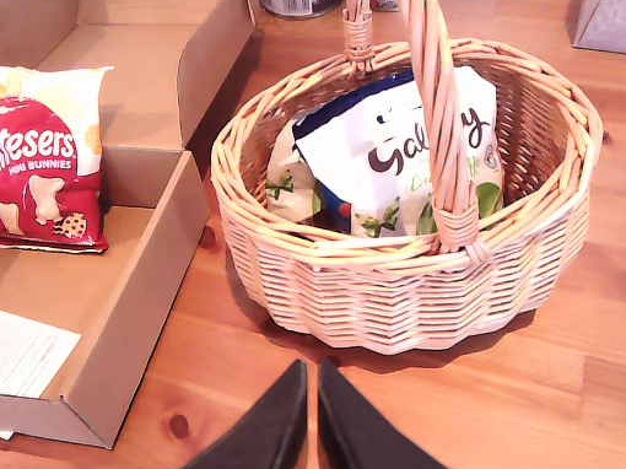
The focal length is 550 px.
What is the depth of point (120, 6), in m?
0.56
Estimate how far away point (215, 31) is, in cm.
42.8
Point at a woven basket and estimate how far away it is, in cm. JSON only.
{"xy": [390, 295], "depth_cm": 28.9}
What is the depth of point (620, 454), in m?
0.31
